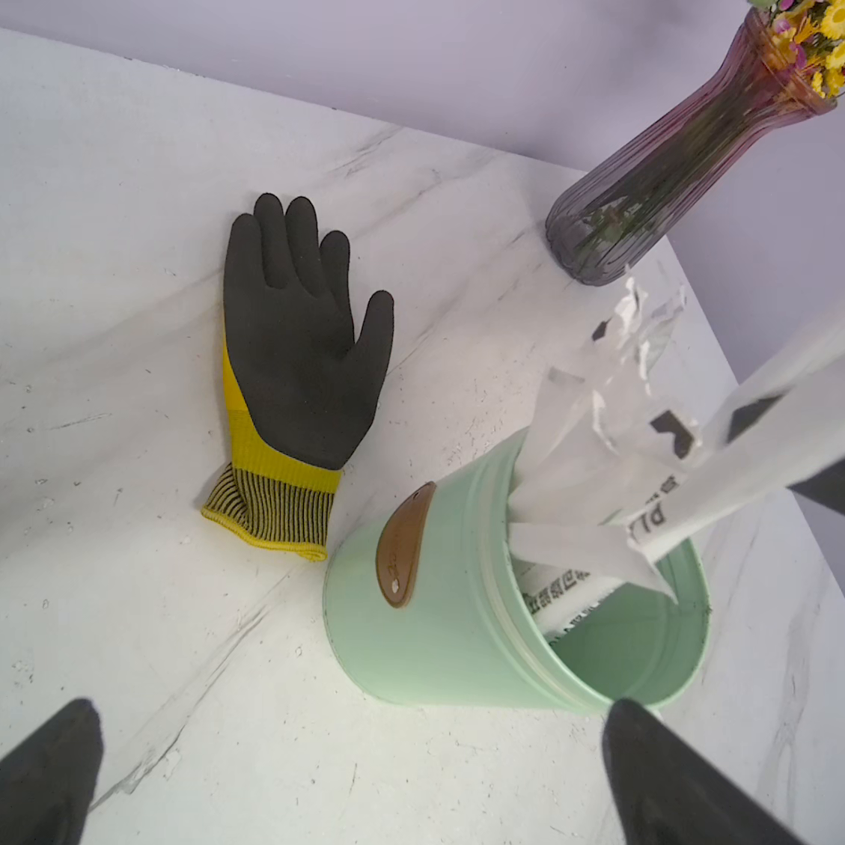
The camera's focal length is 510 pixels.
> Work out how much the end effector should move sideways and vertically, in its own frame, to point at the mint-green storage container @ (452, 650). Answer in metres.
right by 0.037m, down by 0.069m
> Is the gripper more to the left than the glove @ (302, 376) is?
no
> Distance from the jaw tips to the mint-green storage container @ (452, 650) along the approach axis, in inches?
3.1in
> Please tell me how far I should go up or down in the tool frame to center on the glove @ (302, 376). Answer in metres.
down by 0.022m
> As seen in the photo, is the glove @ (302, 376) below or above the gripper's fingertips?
above
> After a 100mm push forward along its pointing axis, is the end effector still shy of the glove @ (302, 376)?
yes
